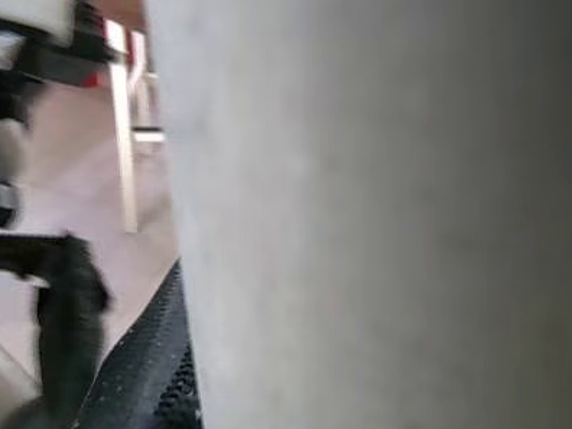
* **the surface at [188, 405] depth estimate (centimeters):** 7
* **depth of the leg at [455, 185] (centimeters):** 5
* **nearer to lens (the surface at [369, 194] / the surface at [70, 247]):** surface at [369, 194]
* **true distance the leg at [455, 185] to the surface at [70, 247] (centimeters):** 19
